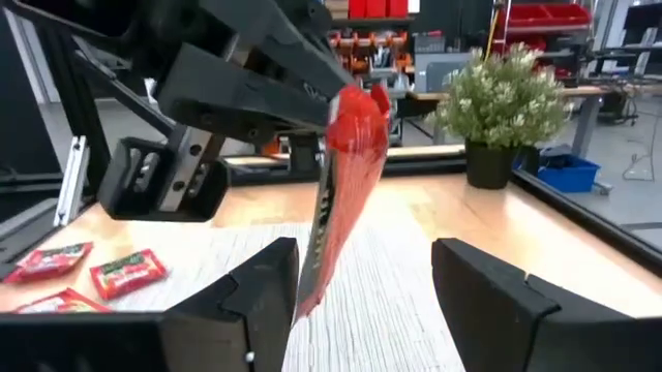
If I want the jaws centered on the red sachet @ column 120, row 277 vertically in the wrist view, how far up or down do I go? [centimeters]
15.8 cm down.
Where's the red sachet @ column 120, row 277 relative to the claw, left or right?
Left.
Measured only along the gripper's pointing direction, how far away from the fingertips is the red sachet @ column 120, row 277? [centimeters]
19.9 cm.
